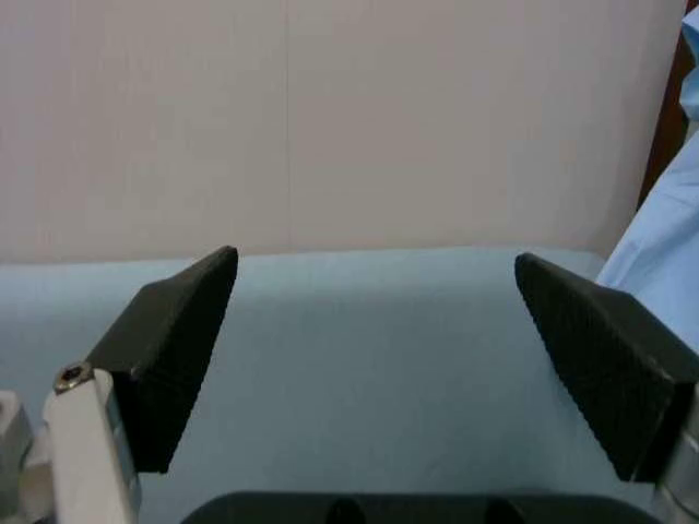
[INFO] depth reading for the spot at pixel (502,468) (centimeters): 73.1
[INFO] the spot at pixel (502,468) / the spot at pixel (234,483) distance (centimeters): 53.3
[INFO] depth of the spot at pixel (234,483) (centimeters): 62.3
